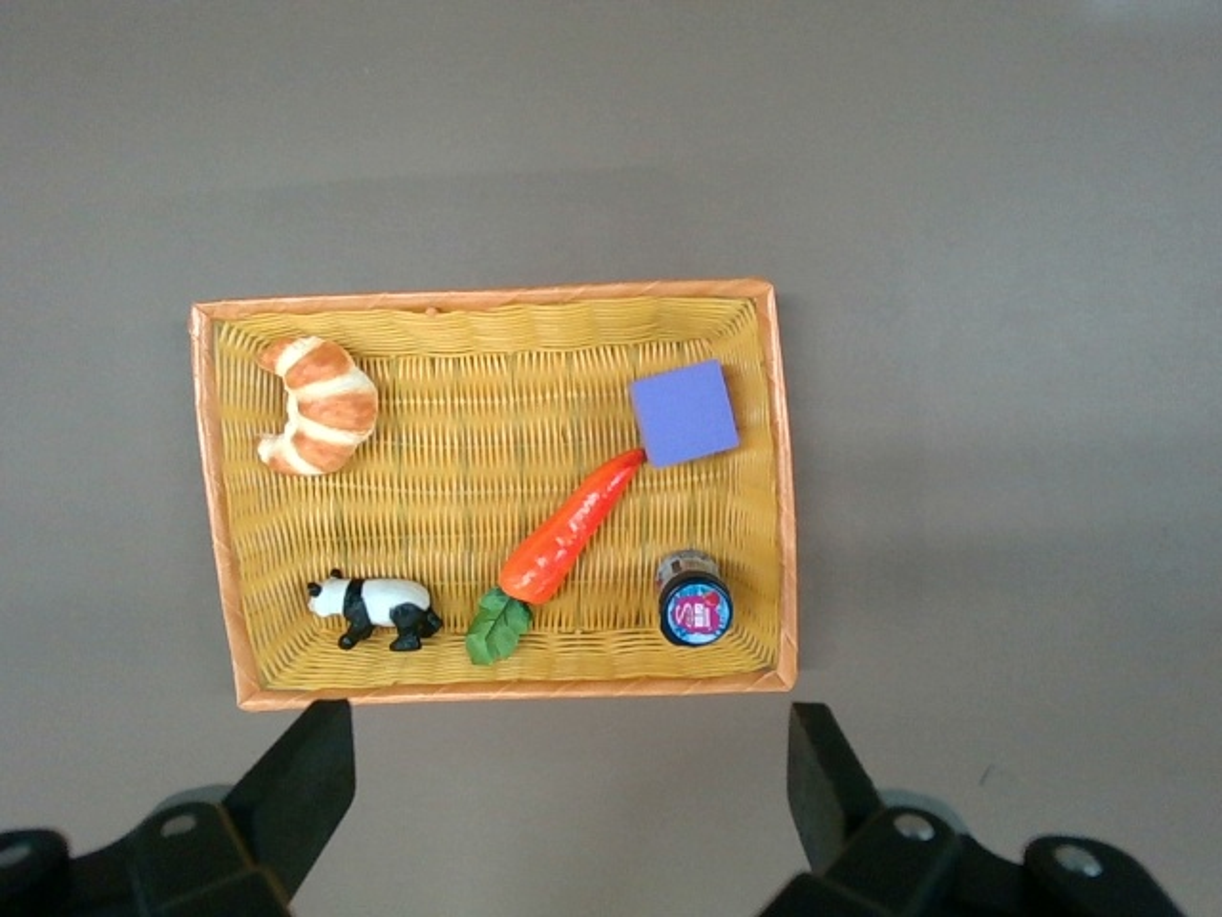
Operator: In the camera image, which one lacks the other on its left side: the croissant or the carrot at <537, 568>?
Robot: The croissant.
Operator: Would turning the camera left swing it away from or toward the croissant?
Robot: Toward.
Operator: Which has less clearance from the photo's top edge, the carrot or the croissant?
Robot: The croissant.
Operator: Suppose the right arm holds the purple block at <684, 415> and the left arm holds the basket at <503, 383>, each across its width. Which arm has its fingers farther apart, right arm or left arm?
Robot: Left arm.
